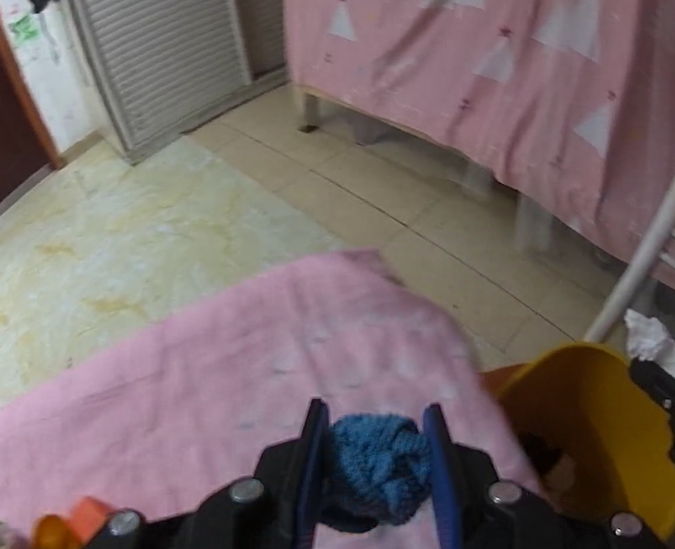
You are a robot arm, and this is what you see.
How much distance separates the camera from the blue knit wad at [379, 475]?
(A) 173 millimeters
(B) 85 millimeters
=> (B)
Which lies at the greater depth: the white tissue at [668, 349] or the yellow bin at [586, 432]?
(A) the white tissue
(B) the yellow bin
=> (B)
What is the depth value of pixel [399, 57]?
(A) 1743 millimeters
(B) 567 millimeters
(C) 1199 millimeters
(D) 824 millimeters
=> (C)
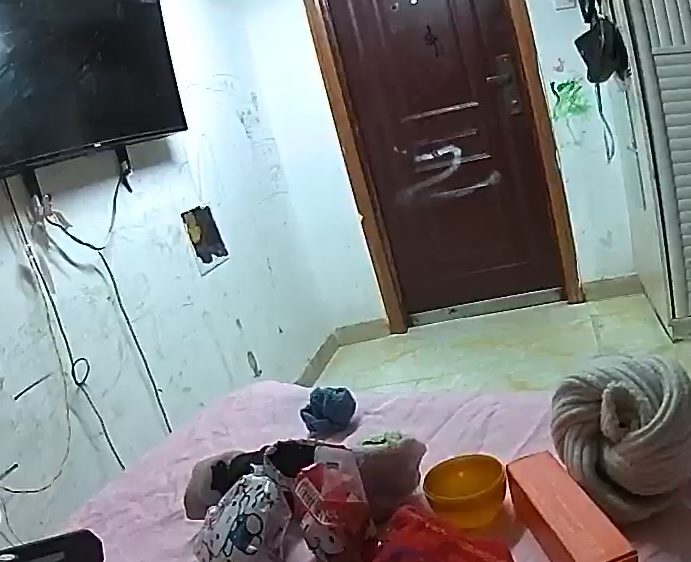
How much distance separates the camera from the yellow bowl at [468, 485]?
(A) 469 millimeters
(B) 295 millimeters
=> (B)
Which lies at the greater depth: the cream yarn skein at [631, 440] or pixel [90, 259]?
(A) the cream yarn skein at [631, 440]
(B) pixel [90, 259]
=> (B)
What is the depth value of the orange box at [572, 529]?
(A) 153 millimeters
(B) 107 millimeters
(C) 312 millimeters
(D) 219 millimeters
=> (D)
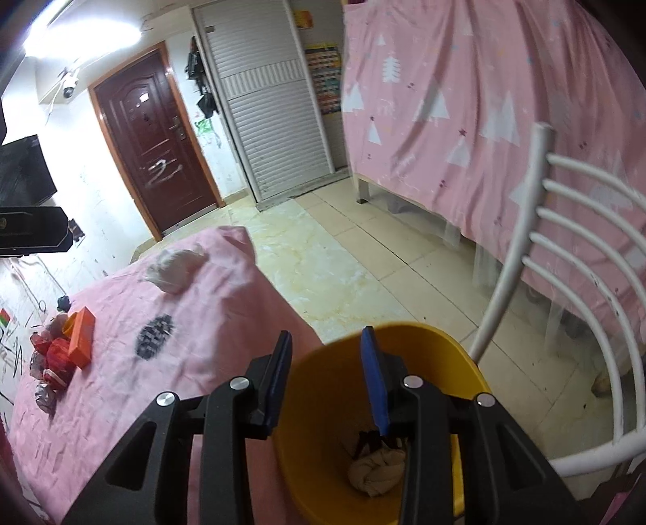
How much distance separates the camera from the tissue at [174, 267]?
(A) 433 millimeters
(B) 219 millimeters
=> (B)
Which lies at the greater depth: the pink-clothed table at [194, 323] or the yellow bin at [404, 329]?
(A) the pink-clothed table
(B) the yellow bin
=> (B)
What is the depth value of pixel [345, 409]?
(A) 521 millimeters
(B) 348 millimeters
=> (B)
